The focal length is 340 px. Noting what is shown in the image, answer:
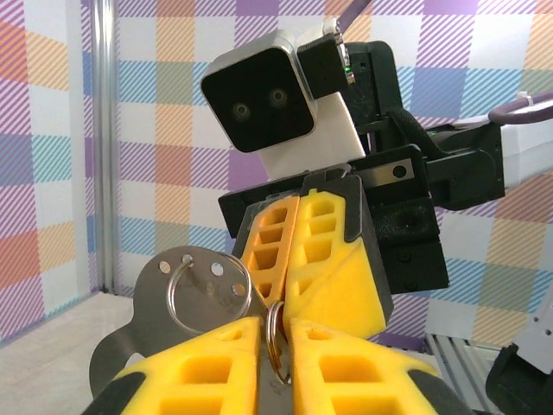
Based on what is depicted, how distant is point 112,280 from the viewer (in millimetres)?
825

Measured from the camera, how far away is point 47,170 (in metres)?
0.652

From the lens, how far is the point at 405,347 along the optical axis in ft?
2.309

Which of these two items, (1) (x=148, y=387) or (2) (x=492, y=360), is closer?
(1) (x=148, y=387)

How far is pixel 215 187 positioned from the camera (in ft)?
2.462

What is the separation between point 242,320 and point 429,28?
27.14 inches

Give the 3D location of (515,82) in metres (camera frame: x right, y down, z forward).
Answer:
(0.428, -0.221, 0.590)

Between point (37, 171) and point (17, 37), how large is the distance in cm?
22.8

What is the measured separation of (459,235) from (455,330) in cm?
19.7

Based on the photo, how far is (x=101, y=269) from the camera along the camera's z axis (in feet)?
2.679

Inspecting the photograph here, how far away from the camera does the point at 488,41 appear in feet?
1.926

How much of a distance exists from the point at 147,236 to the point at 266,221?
2.396 ft

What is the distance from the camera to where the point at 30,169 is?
24.26 inches

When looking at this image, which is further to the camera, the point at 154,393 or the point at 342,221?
the point at 342,221

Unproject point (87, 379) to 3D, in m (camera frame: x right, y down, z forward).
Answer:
(-0.269, 0.251, 0.491)

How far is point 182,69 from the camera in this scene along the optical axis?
28.37 inches

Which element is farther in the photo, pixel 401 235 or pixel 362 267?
pixel 401 235

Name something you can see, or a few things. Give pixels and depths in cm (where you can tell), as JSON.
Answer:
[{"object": "thin keyring", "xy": [273, 347]}, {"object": "flat silver plate", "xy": [138, 324], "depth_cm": 10.9}]
